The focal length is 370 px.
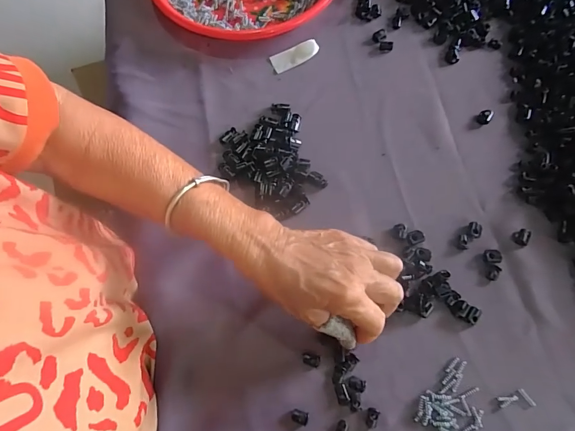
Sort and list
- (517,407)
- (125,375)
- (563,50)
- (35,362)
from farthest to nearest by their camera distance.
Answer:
(563,50), (517,407), (125,375), (35,362)

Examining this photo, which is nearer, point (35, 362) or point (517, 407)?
point (35, 362)

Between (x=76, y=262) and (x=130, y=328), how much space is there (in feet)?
0.29

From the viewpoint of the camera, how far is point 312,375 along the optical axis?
313 mm

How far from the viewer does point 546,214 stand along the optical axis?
355mm

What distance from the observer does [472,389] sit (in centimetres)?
30.7

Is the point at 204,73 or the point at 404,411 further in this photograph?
the point at 204,73

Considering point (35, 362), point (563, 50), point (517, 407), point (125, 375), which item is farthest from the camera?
point (563, 50)

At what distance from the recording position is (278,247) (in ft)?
0.89

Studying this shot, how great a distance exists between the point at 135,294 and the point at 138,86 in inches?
9.33

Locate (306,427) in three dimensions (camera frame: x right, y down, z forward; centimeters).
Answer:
(1.5, 17.3, 30.1)

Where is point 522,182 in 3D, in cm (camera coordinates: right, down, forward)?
(23.4, -3.3, 36.6)

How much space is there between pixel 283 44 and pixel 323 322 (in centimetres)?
32.7

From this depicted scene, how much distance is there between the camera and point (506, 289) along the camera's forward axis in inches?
13.10

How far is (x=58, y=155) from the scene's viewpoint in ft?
0.85

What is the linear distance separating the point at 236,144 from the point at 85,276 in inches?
7.87

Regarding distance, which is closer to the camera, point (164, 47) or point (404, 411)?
point (404, 411)

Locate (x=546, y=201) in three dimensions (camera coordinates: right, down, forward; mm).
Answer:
(249, -13, 354)

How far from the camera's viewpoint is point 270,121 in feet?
1.31

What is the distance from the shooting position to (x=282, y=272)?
267 mm

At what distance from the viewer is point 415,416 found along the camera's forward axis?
11.86 inches

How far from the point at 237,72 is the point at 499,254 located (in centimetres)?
33.7

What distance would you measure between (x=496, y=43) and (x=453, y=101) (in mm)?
99
